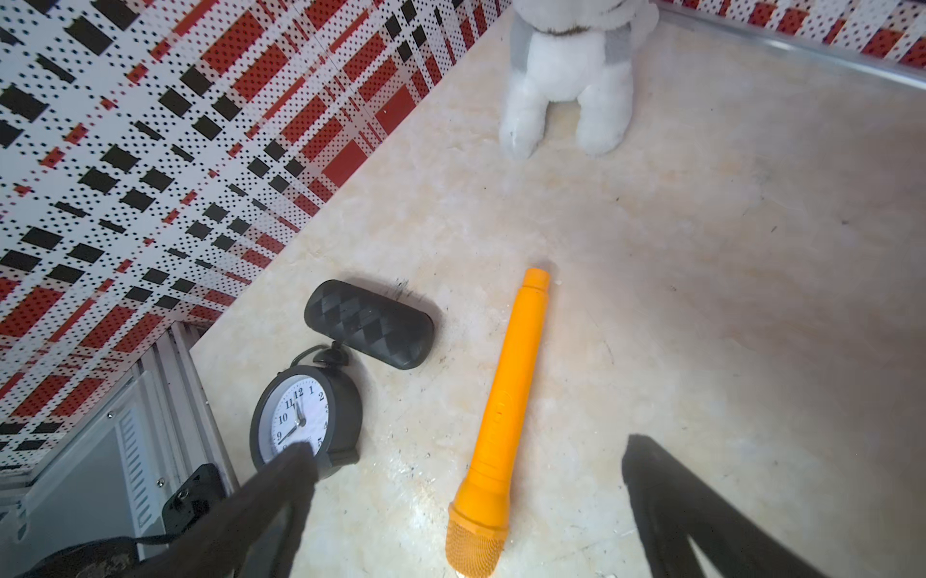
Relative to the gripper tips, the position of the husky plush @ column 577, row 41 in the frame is higher.
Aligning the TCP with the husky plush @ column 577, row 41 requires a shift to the right.
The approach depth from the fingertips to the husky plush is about 27.4 centimeters.
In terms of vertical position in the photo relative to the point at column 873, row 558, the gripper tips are further up.
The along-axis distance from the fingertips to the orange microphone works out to 7.4 centimeters.
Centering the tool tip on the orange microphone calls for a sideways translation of 0.8 centimeters right.
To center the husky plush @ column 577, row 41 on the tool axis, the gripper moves 9.3 centimeters right and 13.8 centimeters up.
